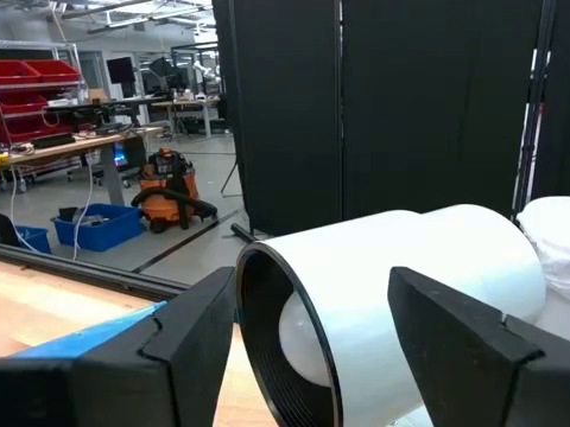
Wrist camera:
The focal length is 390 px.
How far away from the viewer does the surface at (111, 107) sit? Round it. Roughly 3.2m
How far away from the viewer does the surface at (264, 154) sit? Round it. Roughly 2.3m
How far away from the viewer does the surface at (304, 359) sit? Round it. Roughly 0.2m
